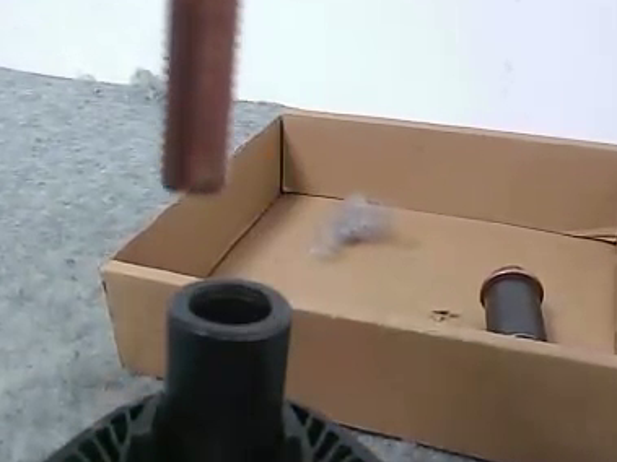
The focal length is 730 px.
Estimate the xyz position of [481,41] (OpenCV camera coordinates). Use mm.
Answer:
(93, -103, 411)

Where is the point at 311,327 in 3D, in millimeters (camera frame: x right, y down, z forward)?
(1, 26, 197)

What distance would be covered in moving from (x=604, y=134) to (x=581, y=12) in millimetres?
65

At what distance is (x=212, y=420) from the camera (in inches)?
4.22

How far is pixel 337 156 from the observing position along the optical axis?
0.335 metres

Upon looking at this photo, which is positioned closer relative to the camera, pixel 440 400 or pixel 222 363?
pixel 222 363

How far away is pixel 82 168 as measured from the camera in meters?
0.398

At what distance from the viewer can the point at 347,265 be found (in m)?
0.299

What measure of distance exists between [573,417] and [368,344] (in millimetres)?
53

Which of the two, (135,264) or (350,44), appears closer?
(135,264)

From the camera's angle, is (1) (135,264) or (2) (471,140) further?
(2) (471,140)

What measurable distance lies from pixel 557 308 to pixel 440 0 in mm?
206

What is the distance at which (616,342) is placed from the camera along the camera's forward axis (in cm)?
25.1

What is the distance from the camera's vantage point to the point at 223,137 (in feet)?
0.292

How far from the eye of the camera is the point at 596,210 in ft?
1.013

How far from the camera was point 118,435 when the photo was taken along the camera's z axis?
0.350ft

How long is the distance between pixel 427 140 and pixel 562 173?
0.184 feet
